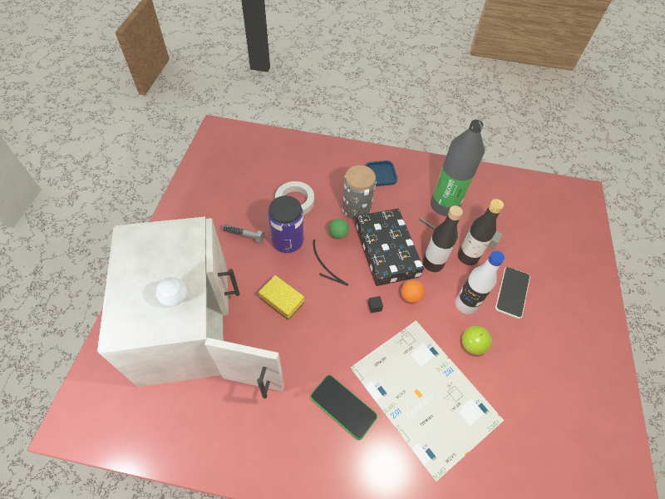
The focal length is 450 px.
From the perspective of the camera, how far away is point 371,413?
0.992 metres

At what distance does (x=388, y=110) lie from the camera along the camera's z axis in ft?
8.783

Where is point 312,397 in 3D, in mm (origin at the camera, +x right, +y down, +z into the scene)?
(-46, 333, 1007)

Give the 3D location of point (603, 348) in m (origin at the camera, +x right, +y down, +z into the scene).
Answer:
(0.673, 0.245, 1.109)

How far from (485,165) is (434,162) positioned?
0.164 m

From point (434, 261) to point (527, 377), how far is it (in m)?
0.354

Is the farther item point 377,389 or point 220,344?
point 377,389

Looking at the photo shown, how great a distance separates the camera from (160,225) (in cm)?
99.0

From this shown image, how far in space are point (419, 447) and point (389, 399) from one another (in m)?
0.117

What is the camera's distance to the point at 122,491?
60.51 inches

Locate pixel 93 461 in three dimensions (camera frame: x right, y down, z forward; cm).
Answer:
(-49.6, 43.9, 92.6)

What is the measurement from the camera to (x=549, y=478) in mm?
942

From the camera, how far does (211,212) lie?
1289 mm

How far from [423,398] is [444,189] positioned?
0.562 m

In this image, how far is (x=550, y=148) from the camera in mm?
2553

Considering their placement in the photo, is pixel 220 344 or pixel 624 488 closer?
pixel 220 344

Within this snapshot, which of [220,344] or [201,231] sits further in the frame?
[201,231]

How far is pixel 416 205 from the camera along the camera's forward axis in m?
1.333

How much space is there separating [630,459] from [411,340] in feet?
1.722

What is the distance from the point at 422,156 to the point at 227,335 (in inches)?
32.72

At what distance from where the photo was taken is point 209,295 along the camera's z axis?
1.135 meters
